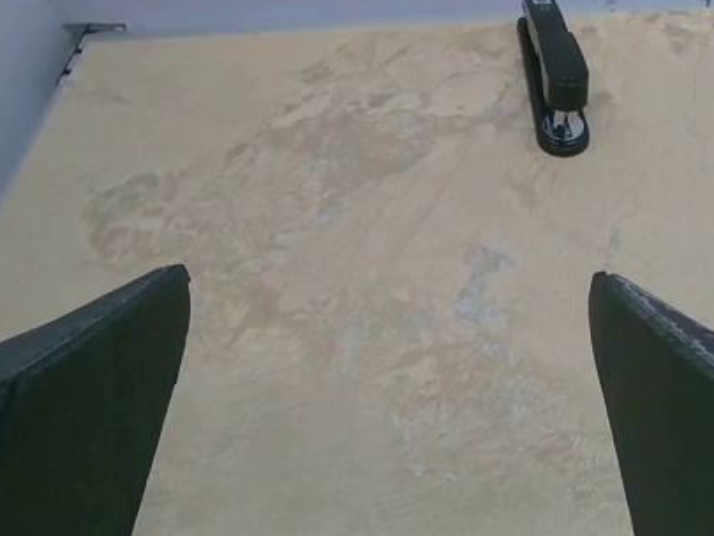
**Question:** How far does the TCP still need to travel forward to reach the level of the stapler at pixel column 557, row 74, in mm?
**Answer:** Around 266 mm forward.

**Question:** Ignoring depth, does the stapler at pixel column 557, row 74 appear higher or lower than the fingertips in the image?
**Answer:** The stapler at pixel column 557, row 74 is higher in the image.

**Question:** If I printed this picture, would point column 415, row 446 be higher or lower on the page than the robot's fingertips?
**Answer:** In the picture, point column 415, row 446 appears lower than the robot's fingertips.

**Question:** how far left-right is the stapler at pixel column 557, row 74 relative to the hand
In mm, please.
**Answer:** Around 96 mm to the right.

